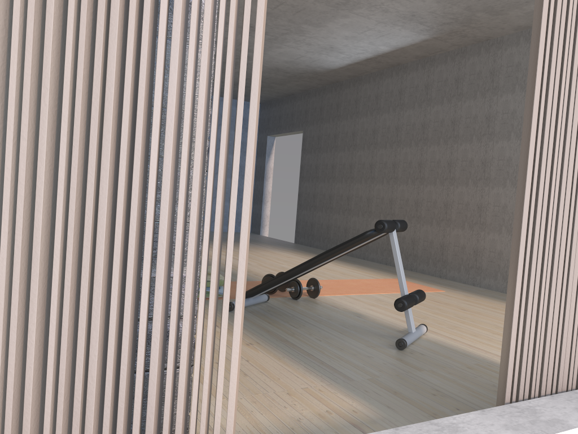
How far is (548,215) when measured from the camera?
5.29ft

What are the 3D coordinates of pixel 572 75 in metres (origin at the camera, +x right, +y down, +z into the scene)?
(0.92, -0.46, 1.62)

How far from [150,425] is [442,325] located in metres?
2.99

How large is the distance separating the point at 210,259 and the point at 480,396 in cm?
427

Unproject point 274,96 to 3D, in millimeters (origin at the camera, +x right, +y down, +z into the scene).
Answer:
(-282, -2353, 9820)

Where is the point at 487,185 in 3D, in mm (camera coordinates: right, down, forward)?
(2199, -353, 5547)

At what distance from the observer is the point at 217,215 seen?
1056mm

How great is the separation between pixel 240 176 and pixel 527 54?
256 inches

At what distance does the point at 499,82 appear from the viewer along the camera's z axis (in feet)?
18.0

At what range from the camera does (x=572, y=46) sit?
1.60 meters

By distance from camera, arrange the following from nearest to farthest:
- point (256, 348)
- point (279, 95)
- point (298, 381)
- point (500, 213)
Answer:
point (298, 381)
point (256, 348)
point (500, 213)
point (279, 95)

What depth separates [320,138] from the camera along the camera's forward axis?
337 inches

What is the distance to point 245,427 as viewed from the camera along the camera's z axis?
1.82 meters

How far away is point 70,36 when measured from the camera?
0.89 metres

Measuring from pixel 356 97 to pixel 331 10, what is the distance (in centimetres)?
271

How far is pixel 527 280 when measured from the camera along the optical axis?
1606 mm

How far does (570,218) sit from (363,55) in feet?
17.5

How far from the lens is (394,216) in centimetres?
684

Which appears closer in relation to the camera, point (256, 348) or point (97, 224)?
point (97, 224)

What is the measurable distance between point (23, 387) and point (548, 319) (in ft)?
5.03

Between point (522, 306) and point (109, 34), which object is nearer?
point (109, 34)

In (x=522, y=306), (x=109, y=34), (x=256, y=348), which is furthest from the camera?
(x=256, y=348)

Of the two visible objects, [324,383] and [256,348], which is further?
[256,348]
